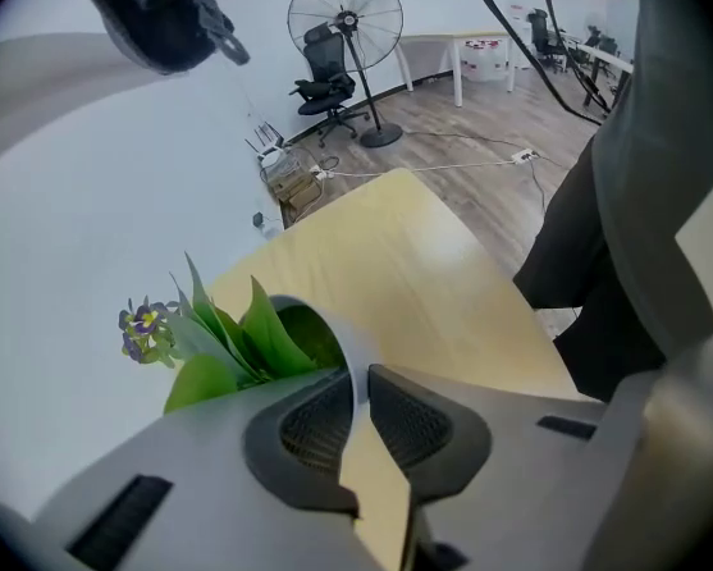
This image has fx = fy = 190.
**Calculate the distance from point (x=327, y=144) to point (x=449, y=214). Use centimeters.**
212.1

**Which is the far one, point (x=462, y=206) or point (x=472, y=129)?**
point (x=472, y=129)

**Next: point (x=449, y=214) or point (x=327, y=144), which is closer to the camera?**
point (x=449, y=214)

